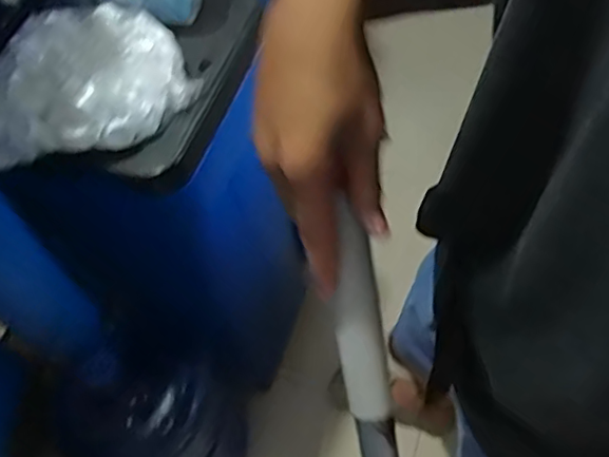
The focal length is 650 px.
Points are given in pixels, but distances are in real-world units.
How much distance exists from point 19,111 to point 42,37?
105 mm

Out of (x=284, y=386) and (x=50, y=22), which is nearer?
(x=50, y=22)

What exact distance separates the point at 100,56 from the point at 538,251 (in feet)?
1.771

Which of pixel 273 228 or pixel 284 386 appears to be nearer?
pixel 273 228

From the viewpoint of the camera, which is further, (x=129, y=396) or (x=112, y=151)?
(x=129, y=396)

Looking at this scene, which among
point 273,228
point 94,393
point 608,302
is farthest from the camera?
point 273,228

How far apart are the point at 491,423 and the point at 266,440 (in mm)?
1025

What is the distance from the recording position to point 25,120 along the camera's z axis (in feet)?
2.242

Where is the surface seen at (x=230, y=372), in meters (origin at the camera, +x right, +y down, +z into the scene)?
(-0.126, 0.245, 1.111)

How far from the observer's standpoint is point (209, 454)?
1096 mm

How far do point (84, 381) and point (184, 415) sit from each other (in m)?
0.157

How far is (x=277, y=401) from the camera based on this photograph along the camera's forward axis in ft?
4.835

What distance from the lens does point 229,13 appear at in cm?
82.9

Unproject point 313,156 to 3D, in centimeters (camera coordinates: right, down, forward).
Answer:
(0.5, -3.6, 32.6)

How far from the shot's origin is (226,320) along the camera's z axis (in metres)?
1.047

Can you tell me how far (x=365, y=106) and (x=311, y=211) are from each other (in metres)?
0.061

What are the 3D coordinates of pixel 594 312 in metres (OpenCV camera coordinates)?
(0.136, 0.040, 0.299)

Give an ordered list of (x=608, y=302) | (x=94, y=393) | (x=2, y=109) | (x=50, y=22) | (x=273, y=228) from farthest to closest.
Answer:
(x=273, y=228) > (x=94, y=393) > (x=50, y=22) > (x=2, y=109) > (x=608, y=302)

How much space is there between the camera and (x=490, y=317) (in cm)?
40.8

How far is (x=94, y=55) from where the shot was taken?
2.318ft

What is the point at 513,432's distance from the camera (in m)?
0.509

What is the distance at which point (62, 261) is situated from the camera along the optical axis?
77.3cm

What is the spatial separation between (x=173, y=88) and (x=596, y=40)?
1.818 ft
